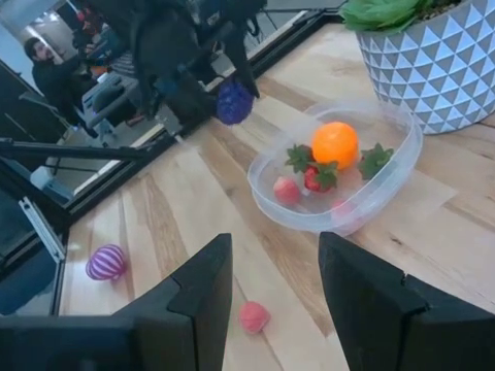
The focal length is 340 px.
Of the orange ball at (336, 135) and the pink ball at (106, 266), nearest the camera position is the orange ball.
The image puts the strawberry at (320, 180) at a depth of 374 mm.
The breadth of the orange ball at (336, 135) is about 52 mm.
